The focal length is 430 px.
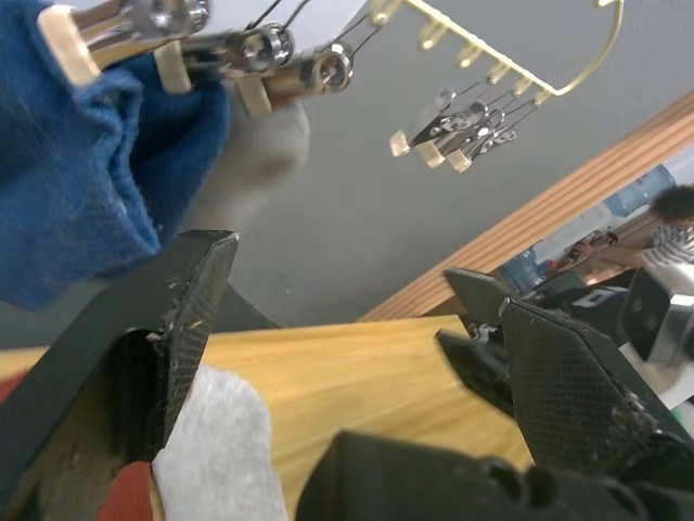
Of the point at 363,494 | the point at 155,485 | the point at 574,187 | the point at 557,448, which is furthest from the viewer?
the point at 574,187

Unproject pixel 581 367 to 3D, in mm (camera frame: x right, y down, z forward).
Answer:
(43, 19, 77)

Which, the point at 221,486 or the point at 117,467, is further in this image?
the point at 221,486

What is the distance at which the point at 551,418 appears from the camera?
0.08 meters

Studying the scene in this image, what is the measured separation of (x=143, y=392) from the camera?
6.6 cm

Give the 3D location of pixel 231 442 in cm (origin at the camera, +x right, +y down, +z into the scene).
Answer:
(-8.0, 12.7, 29.5)

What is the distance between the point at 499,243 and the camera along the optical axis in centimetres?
65.1

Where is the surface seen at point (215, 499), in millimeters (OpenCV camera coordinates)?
(-82, 150, 265)

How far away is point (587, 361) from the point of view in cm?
7.6

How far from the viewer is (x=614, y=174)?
69.7 centimetres

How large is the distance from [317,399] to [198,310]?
13.16 inches

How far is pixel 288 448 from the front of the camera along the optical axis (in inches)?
13.06

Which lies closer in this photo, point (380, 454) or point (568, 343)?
point (380, 454)

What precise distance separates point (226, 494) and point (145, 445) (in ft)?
0.77

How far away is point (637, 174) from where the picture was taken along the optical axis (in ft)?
2.29

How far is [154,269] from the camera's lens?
2.88 inches

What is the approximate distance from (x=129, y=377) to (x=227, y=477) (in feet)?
0.83

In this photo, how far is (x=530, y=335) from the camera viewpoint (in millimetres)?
95

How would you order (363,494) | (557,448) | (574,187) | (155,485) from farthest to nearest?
(574,187)
(155,485)
(557,448)
(363,494)

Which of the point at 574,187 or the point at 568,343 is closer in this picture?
the point at 568,343

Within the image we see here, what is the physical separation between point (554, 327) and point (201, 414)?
10.90 inches

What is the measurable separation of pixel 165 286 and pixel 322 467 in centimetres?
3.8

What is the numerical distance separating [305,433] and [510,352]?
28.3 cm
